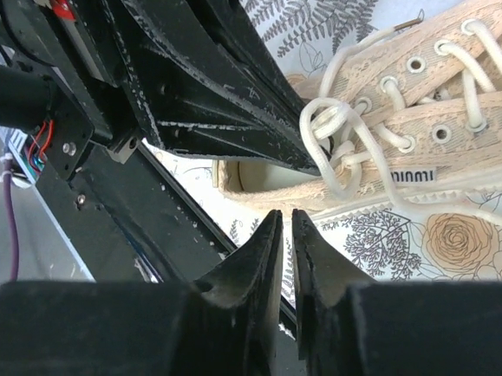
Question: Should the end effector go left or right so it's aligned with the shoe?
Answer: right

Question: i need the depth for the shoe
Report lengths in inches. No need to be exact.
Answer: 7

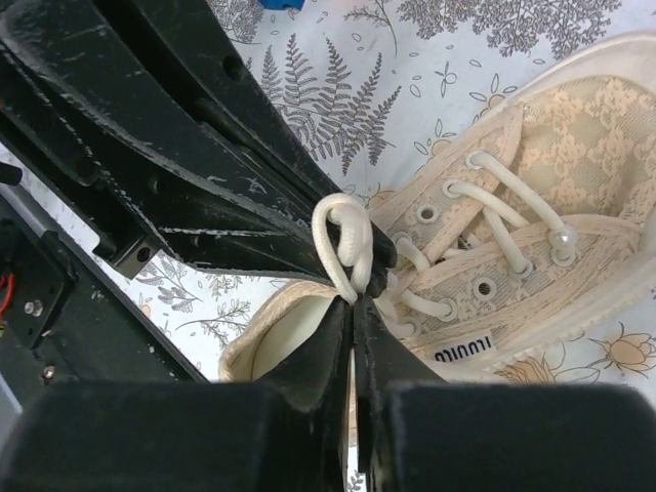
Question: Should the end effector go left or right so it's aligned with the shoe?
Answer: right

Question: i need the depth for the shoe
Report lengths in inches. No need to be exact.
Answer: 7

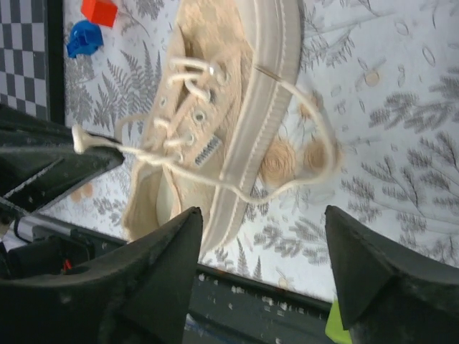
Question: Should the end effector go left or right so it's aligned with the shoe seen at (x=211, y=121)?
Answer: left

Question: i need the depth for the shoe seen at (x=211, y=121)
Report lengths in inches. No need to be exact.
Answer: 8

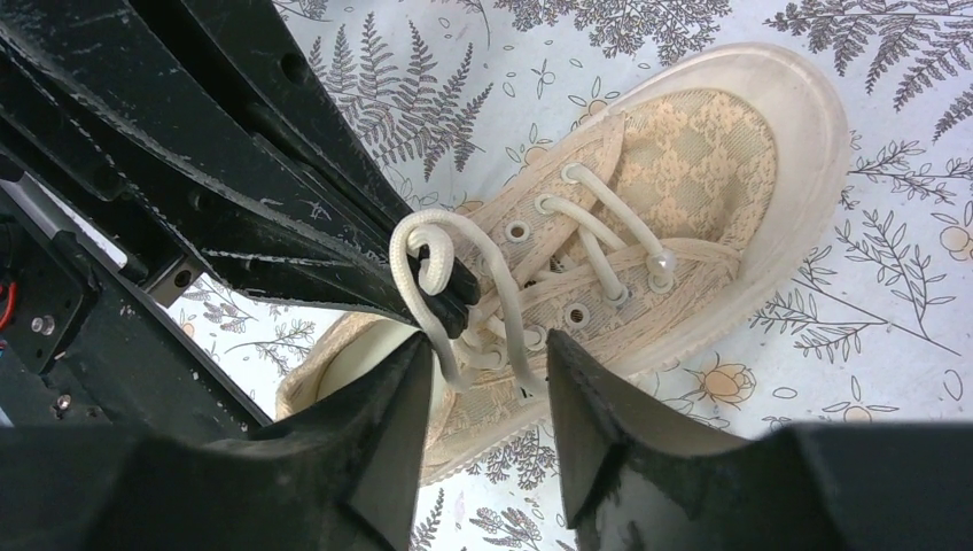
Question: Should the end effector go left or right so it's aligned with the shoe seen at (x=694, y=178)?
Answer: right

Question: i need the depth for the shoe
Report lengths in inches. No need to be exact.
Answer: 7

